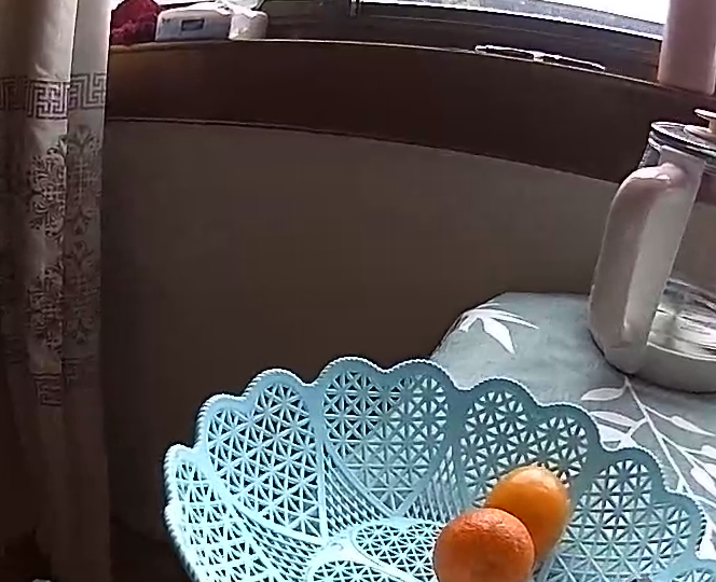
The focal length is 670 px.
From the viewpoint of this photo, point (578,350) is 50.2 cm away.
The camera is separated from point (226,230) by 88.1 cm.
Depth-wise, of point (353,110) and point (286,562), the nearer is point (286,562).
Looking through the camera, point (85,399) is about 92.0 cm away.
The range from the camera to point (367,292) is 82.3 cm.
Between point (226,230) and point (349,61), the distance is 28.0 cm.
